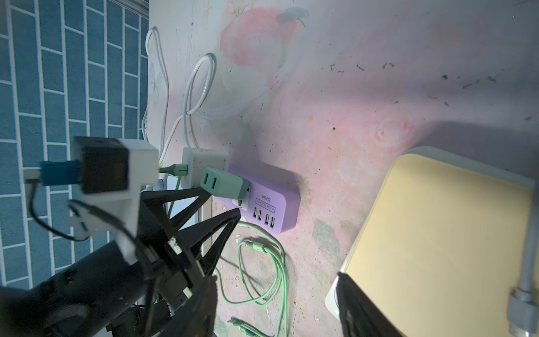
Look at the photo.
axial distance tip to the white adapter near [199, 158]: 16.4 centimeters
left or right the white adapter near [199, 158]: left
the green charger adapter near [221, 183] depth from viewpoint: 23.5 centimeters
the green charger adapter near [221, 183] horizontal offset from tool tip: 6.4 centimeters left
